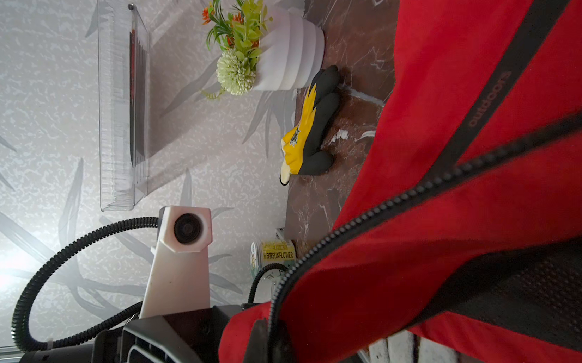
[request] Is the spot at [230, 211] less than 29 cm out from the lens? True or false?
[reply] false
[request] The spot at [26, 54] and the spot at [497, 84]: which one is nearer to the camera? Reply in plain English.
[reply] In the comparison between the spot at [26, 54] and the spot at [497, 84], the closer to the camera is the spot at [497, 84].
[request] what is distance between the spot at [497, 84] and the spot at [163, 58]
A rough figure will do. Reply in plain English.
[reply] The distance separating the spot at [497, 84] and the spot at [163, 58] is roughly 58 cm.
